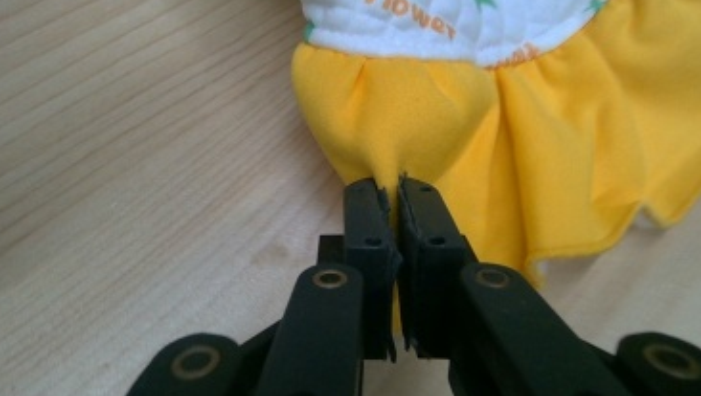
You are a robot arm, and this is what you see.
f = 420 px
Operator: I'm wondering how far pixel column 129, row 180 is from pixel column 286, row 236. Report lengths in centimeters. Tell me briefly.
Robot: 4.9 centimeters
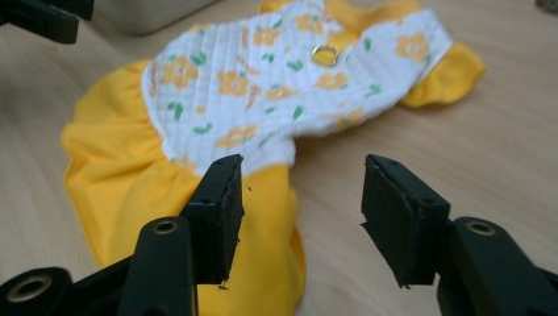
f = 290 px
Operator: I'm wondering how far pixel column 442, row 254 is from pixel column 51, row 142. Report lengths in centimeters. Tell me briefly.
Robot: 28.2 centimeters
